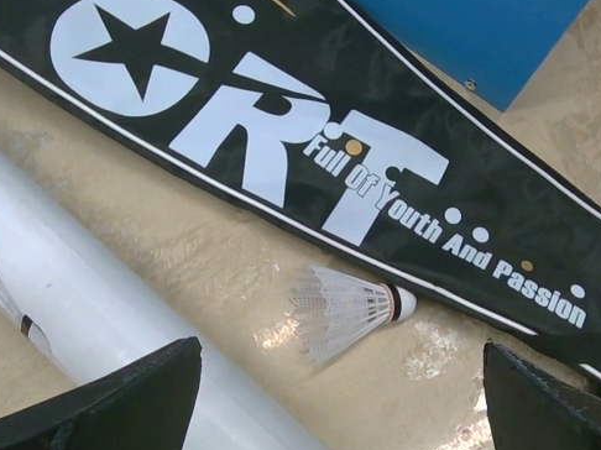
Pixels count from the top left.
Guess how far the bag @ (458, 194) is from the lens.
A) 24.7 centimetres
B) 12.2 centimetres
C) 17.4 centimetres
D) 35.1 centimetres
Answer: D
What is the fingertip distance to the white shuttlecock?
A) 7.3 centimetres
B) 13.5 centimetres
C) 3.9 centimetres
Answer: B
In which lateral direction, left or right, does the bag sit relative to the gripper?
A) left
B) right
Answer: B
